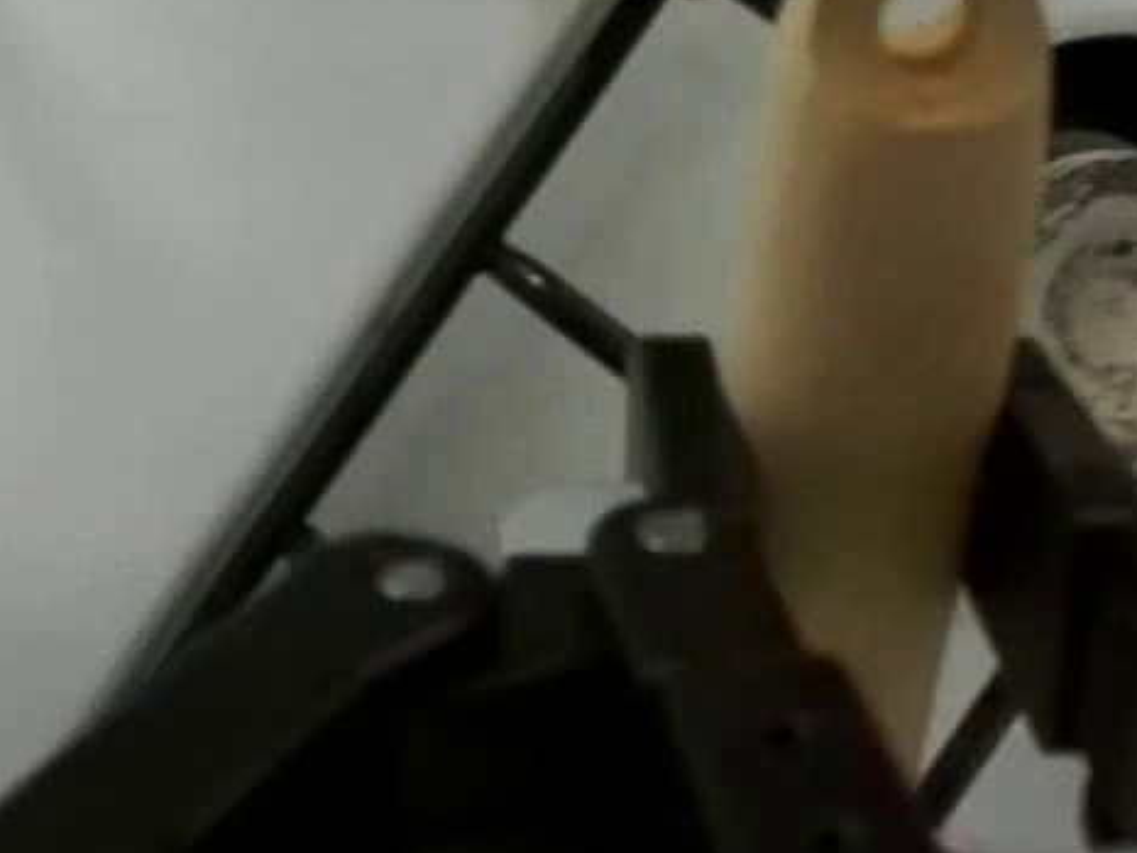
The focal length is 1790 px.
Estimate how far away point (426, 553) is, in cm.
12.3
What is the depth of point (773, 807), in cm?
9.1
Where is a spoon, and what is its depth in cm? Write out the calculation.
Pixel: (901, 208)
Edges: (738, 309), (1015, 353)
Span in pixels = sqrt((1015 - 738)**2 + (353 - 309)**2) = 280 px
Physical span ~ 2.3 cm
Distance from the camera = focal length * physical span / span in pixels = 1790 * 2.3 / 280 = 14.7 cm
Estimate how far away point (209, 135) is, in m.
0.293
